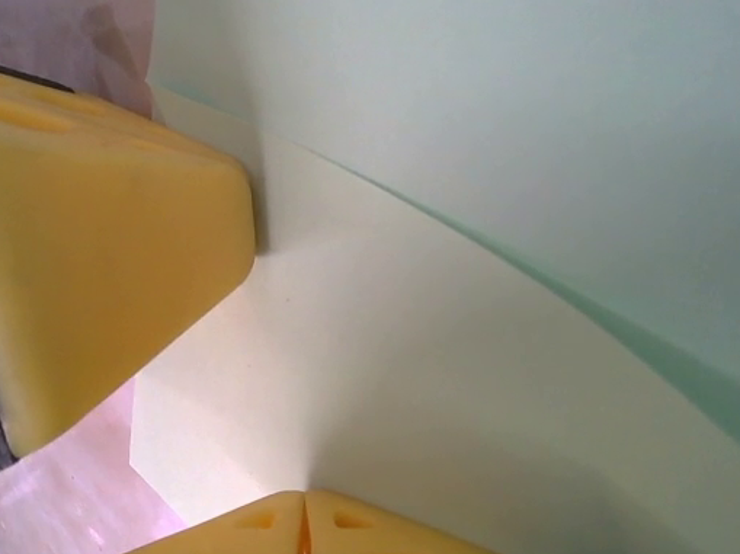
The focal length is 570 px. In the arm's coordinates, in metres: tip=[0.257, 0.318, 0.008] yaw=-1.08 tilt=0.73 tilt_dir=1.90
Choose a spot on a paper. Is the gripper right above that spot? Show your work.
Paper: pixel (384, 365)
Going straight down, the gripper lands at: (312, 516)
Error right in the picture ≈ 0.012 m
Error up in the picture ≈ 0.032 m
Picture right, in the arm's axes = (cos(yaw), sin(yaw)) = (cos(-1.08), sin(-1.08)) = (0.471, -0.882)
Picture up, in the arm's axes = (-sin(yaw), cos(yaw)) = (0.882, 0.471)
Move = error right × picture right + error up × picture up = 0.012 × (0.471, -0.882) + 0.032 × (0.882, 0.471) = (0.034, 0.004) m
Target = tip + move = (0.257, 0.318) + (0.034, 0.004) = (0.291, 0.322) m
Length of the move = √(0.034² + 0.004²) = 0.034 m
Lined up (within 0.02 m)? 0.034 ≥ 0.02, so no
